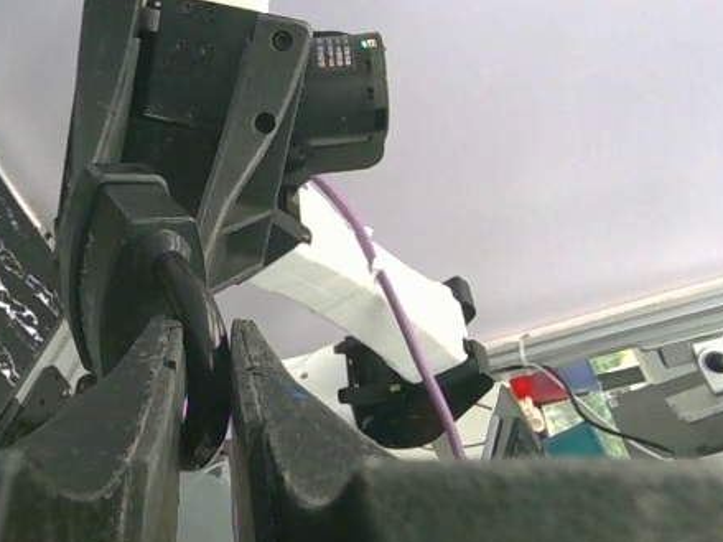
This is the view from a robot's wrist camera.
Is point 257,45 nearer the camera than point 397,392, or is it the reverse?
Point 257,45.
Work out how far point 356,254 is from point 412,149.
0.336 m.
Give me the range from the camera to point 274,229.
0.403 m.
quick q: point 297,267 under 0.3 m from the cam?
Nope.
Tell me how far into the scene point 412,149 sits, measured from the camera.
0.786 m.
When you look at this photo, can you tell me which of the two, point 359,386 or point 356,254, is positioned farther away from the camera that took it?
Point 359,386.
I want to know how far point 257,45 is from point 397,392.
0.369 m.
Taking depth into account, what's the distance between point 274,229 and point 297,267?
0.043 m.
